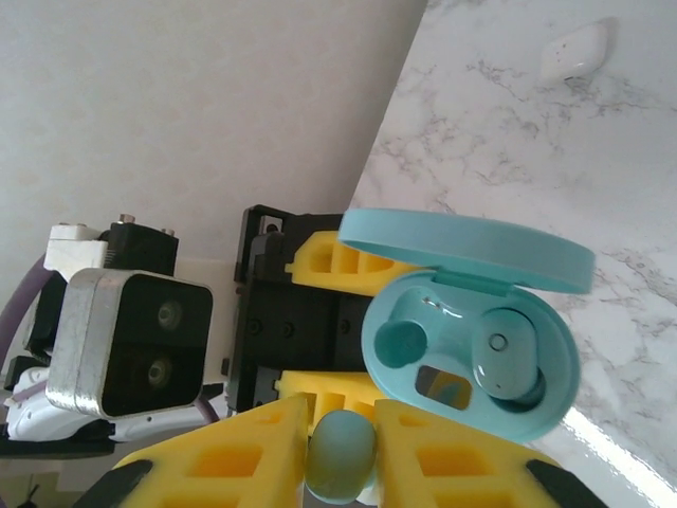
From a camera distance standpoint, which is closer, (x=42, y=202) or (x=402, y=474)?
(x=402, y=474)

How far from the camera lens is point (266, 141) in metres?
0.660

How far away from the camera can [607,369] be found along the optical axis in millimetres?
336

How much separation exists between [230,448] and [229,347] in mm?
103

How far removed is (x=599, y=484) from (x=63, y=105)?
0.698 m

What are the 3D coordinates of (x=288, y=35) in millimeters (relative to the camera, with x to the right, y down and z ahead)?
(-77, -324, 609)

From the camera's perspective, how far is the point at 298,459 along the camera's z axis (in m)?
0.079

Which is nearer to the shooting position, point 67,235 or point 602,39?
point 67,235

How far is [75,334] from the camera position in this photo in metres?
0.112

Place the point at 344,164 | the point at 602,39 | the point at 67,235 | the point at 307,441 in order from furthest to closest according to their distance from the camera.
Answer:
the point at 344,164 > the point at 602,39 > the point at 67,235 > the point at 307,441

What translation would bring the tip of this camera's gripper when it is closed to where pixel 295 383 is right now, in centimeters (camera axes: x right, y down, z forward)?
(-1.6, 0.9, 5.0)

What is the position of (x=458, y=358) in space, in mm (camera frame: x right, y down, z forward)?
(31, 27, 108)

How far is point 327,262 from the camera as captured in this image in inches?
5.82

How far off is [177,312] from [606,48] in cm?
43.9

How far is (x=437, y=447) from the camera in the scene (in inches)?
2.74

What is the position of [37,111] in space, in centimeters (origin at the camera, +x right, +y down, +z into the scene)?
(-37.7, -17.7, 51.0)

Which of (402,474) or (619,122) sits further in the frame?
(619,122)

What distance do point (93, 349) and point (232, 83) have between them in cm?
57.0

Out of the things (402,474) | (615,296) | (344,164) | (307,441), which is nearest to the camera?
(402,474)

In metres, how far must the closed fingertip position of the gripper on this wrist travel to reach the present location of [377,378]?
0.030

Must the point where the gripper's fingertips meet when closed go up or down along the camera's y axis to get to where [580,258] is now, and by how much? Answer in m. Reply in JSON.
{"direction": "up", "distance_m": 0.035}

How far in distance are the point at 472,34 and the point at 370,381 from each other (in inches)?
20.87

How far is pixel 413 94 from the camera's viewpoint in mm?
610

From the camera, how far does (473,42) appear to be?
1.711 feet

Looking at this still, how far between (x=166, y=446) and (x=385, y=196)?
582mm

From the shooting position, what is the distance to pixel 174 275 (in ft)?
0.504

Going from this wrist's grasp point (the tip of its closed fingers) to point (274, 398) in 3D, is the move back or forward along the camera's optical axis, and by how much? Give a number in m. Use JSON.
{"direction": "forward", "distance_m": 0.054}
